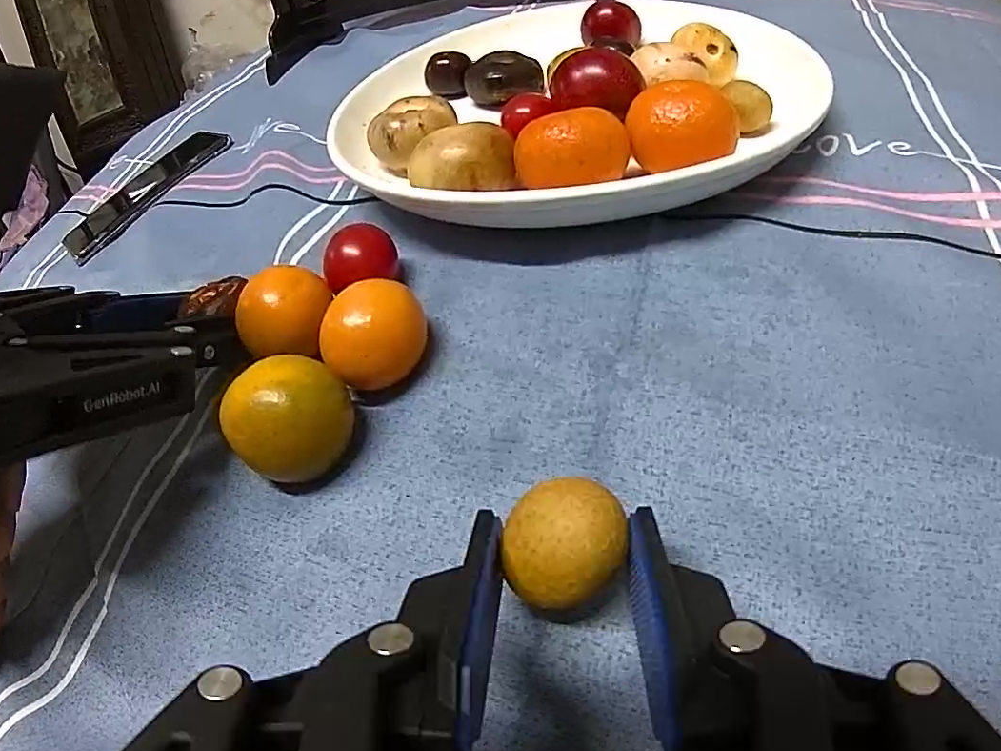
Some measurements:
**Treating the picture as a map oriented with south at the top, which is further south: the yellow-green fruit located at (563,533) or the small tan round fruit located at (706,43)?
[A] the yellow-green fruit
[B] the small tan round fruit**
[B] the small tan round fruit

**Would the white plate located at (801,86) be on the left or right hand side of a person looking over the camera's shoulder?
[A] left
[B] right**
[B] right

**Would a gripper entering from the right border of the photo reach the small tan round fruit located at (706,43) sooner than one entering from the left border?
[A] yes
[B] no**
[A] yes

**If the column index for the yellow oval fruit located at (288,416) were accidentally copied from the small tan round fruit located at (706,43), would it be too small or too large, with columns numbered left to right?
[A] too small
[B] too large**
[B] too large

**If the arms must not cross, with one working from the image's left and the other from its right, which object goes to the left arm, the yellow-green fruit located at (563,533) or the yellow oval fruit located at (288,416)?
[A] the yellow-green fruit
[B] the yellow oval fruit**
[B] the yellow oval fruit

